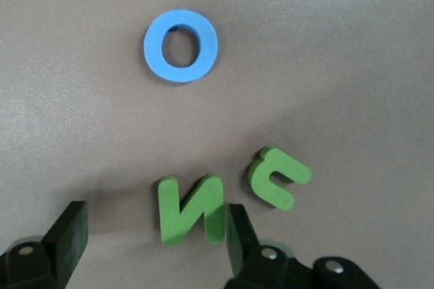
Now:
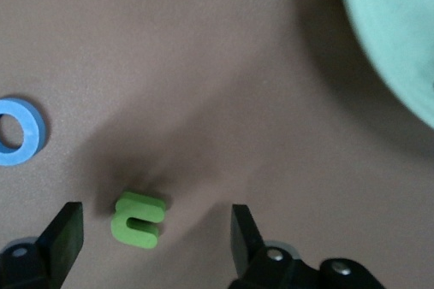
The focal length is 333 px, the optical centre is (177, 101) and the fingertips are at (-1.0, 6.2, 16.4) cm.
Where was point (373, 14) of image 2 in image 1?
out of view
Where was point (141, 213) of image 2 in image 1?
[288, 169]
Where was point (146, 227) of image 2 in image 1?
[286, 186]
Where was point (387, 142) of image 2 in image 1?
out of view
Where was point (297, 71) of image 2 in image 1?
out of view
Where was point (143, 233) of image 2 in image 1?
[281, 192]
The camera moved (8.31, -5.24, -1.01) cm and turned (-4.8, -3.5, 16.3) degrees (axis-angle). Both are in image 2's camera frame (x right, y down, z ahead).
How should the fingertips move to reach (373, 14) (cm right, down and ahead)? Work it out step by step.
Same point in image 1: out of view, so can't triangulate
Depth by eye ≈ 14.5 cm
Right of the camera ≈ 8.7 cm
Down from the camera ≈ -3.8 cm
Offset = (right, down, depth) - fingertips = (8.7, -3.8, 14.5) - (-1.0, 6.2, 16.4) = (9.7, -10.0, -1.9) cm
Between the fingers? no
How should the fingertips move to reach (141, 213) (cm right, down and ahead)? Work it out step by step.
Same point in image 1: (288, 169)
Lens distortion: small
Without the rotation = (288, 169) rotated by (4.8, 3.5, -16.3) degrees = (321, 105)
Shift in x = 321 - 141 = 180 px
Pixels from centre = 321 - 177 = 144 px
Depth = (focal length * move right - pixels from centre * move ahead) / shift = (333 * 8.31 - 144 * (-1.01)) / 180 = (2767.23 - (-145.44)) / 180 = 2912.67 / 180 = 16.2 cm
Right of the camera = (x - centre x) * depth / focal length = (141 - 177) * 16.2 / 333 = -1.8 cm
Down from the camera = (y - centre y) * depth / focal length = (213 - 101) * 16.2 / 333 = 5.4 cm
Offset = (right, down, depth) - fingertips = (-1.8, 5.4, 16.2) - (-1.0, 6.2, 16.4) = (-0.8, -0.8, -0.2) cm
Between the fingers? yes
